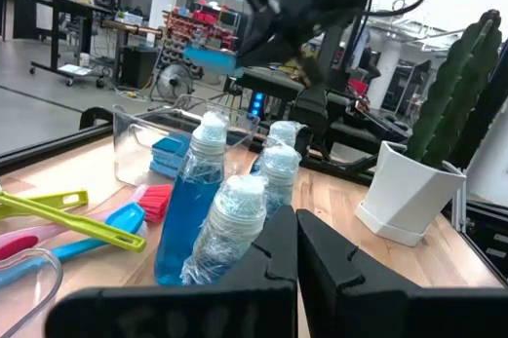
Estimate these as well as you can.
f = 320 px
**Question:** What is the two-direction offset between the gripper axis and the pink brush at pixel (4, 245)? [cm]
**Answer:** 24 left, 10 down

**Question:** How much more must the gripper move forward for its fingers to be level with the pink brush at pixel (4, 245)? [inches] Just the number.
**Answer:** 5

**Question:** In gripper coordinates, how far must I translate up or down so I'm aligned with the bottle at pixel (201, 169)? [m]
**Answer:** 0.04 down

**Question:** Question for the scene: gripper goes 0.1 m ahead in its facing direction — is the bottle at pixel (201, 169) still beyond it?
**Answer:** yes

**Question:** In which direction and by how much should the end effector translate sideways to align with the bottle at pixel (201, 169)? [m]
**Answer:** 0.07 left

